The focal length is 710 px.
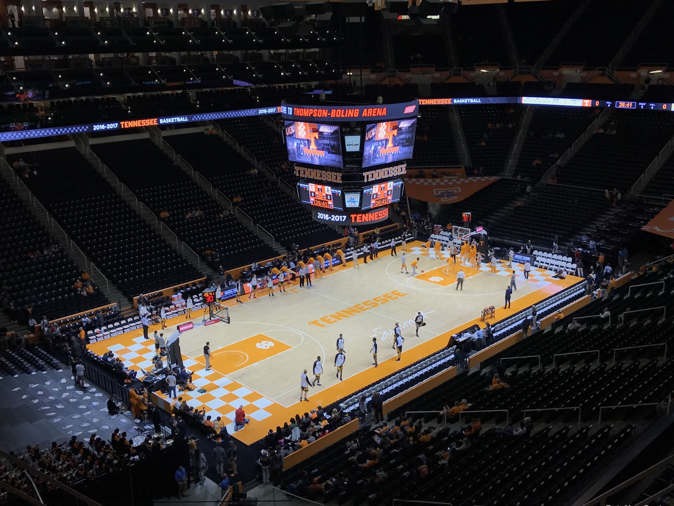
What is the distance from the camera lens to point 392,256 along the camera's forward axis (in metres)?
38.7

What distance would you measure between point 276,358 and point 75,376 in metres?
6.80

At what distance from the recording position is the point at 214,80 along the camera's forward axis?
43.2 m

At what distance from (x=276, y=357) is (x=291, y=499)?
410 inches

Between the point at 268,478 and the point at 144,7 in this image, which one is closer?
the point at 268,478

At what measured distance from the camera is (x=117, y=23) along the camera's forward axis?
41.7 m

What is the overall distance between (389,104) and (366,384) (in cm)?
946

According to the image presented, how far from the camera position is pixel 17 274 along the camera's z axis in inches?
1150

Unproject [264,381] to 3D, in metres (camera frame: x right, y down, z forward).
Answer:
(-2.42, 4.28, 23.67)

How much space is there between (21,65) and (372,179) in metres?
24.9

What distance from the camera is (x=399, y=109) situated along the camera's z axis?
963 inches

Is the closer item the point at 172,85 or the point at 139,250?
the point at 139,250

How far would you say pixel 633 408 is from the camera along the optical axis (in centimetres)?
1665

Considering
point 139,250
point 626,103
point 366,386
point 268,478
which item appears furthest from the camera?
point 626,103

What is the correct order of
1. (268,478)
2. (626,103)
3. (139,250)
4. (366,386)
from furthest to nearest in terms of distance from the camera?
1. (626,103)
2. (139,250)
3. (366,386)
4. (268,478)

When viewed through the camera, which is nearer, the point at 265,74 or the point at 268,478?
the point at 268,478

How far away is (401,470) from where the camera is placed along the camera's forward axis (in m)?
15.9

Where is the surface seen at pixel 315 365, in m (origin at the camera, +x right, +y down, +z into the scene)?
(-0.70, 3.57, 22.69)

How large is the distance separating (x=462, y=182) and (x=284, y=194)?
430 inches

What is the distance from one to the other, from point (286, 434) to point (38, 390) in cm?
900

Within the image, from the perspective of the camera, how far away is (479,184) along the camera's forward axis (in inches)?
1709

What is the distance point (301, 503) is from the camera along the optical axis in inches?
592

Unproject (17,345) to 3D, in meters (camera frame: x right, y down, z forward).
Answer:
(-11.73, 3.40, 26.15)
